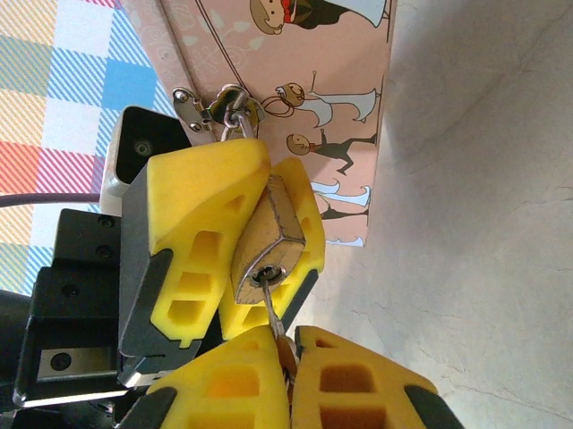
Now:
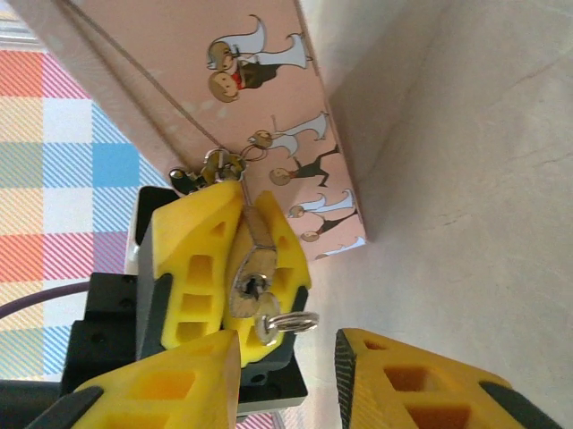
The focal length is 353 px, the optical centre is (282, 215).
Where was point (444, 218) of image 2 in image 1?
[568, 193]
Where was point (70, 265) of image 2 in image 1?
[65, 186]
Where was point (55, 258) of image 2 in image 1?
[50, 176]
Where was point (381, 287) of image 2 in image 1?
[435, 265]
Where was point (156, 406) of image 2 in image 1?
on the gripper
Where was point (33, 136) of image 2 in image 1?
[43, 37]
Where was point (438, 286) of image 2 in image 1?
[533, 275]
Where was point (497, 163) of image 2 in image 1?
out of view
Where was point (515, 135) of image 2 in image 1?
out of view
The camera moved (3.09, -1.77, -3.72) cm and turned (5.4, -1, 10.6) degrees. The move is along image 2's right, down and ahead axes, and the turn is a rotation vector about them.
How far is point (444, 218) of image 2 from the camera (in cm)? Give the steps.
Match in image 1: (568, 193)
Lens distortion: small
With the camera's turn undone = (568, 193) rotated by (-5.4, 1, -10.6) degrees = (570, 173)
Disparity in x = 570 - 444 = 126 px
Pixels from centre = 570 - 282 = 288 px
Depth = (focal length * move right - pixels from centre * move ahead) / disparity = (353 * 3.09 - 288 * (-3.72)) / 126 = (1090.77 - (-1071.36)) / 126 = 2162.13 / 126 = 17.2 cm
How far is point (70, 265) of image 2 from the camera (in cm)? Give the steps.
Match in image 1: (65, 186)
Lens distortion: small
With the camera's turn undone = (65, 186) rotated by (-5.4, 1, -10.6) degrees = (74, 259)
Disparity in y = 259 - 265 = -6 px, too small to triangulate
Estimated depth ≈ 66.0 cm
